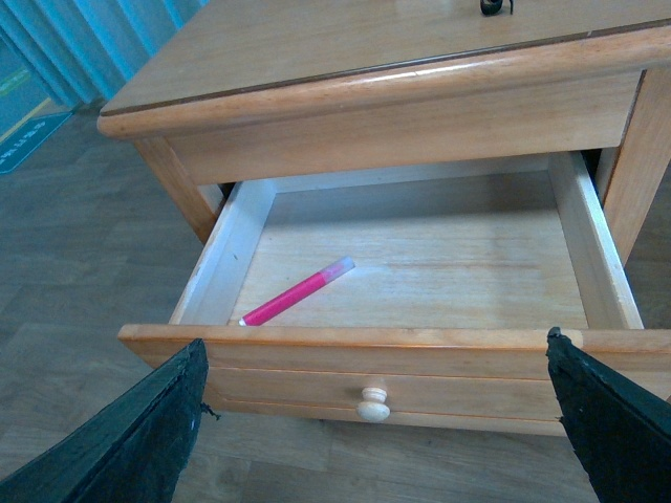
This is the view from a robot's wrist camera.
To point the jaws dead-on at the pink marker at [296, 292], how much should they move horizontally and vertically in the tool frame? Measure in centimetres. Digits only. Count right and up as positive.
[-4.9, -17.3]
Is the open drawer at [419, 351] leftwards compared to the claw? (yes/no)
no
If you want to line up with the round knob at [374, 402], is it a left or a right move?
right
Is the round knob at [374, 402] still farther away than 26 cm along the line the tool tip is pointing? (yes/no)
no
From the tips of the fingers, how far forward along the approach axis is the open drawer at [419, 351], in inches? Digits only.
4.4
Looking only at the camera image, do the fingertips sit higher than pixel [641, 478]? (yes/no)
yes
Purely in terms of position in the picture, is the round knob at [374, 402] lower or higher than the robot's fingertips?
lower
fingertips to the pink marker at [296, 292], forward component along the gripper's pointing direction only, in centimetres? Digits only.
27.1
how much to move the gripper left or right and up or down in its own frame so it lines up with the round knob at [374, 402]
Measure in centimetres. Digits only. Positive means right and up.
[1.9, -16.4]
